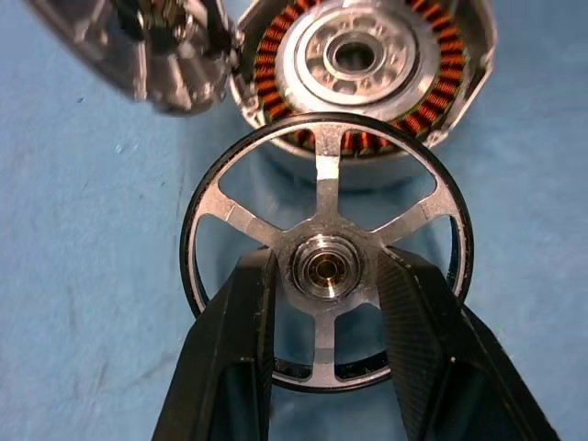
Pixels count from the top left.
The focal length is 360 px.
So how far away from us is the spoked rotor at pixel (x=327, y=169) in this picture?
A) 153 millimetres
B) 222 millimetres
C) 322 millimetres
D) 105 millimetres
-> D
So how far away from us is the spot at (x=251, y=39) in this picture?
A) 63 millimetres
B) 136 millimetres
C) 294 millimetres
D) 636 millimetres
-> B
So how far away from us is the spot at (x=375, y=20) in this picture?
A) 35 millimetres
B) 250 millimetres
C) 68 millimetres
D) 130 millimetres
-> D
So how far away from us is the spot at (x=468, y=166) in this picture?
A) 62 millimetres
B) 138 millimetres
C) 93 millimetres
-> B
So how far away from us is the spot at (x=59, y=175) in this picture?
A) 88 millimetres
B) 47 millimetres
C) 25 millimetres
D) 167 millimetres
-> D
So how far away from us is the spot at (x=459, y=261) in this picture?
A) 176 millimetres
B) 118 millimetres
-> B
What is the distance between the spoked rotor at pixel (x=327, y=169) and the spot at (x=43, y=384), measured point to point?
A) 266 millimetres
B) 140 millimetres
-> B
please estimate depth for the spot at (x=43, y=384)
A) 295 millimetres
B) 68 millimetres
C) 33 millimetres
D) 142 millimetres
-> D
